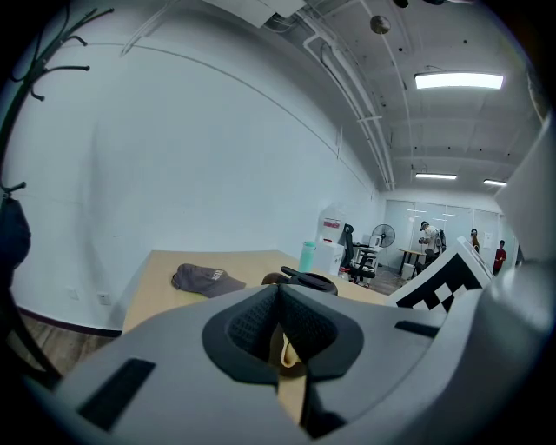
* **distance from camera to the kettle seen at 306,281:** 0.231 m
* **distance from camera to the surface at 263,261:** 0.927 m
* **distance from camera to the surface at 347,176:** 2.066 m
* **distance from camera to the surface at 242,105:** 0.869 m
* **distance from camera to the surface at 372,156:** 2.981 m
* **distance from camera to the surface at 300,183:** 1.378 m
